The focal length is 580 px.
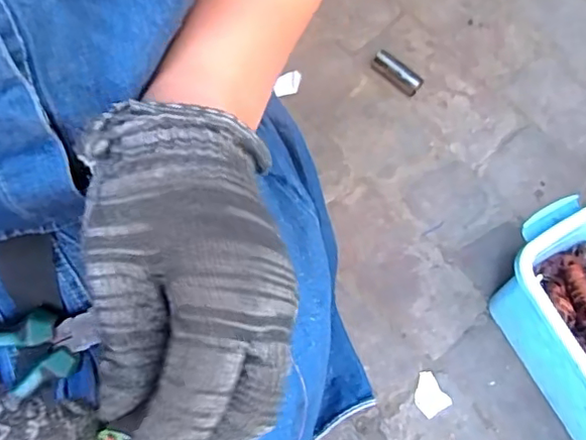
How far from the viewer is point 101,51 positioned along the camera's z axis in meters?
0.227

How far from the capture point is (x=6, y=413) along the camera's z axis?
0.185 metres

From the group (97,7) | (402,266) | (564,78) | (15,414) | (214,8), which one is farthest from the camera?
(564,78)

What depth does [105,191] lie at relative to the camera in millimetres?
215

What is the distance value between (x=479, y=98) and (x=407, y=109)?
0.108 metres

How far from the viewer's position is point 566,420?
0.637 meters

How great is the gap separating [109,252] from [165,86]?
7.4cm

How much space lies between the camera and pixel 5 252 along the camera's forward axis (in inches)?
12.94

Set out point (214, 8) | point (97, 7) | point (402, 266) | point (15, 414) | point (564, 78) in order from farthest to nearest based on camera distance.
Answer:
point (564, 78) → point (402, 266) → point (214, 8) → point (97, 7) → point (15, 414)

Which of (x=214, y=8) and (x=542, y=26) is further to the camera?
(x=542, y=26)

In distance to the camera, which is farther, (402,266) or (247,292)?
(402,266)

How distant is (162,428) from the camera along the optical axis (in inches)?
7.32

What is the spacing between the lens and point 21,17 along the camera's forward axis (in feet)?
0.666

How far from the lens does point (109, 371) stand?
0.212 meters

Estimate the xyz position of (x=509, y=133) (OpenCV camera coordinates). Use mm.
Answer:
(307, -121, 812)

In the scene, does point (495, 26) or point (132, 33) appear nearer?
point (132, 33)

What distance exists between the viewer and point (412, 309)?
72.2 centimetres

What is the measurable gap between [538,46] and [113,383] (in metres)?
0.850

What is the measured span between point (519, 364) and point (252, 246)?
1.940 feet

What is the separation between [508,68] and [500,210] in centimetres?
23.0

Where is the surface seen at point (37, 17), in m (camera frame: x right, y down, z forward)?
(-0.084, -0.067, 0.208)

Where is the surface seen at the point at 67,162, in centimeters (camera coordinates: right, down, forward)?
(-8.8, -2.2, 23.8)

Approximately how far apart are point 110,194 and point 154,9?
6.8 centimetres
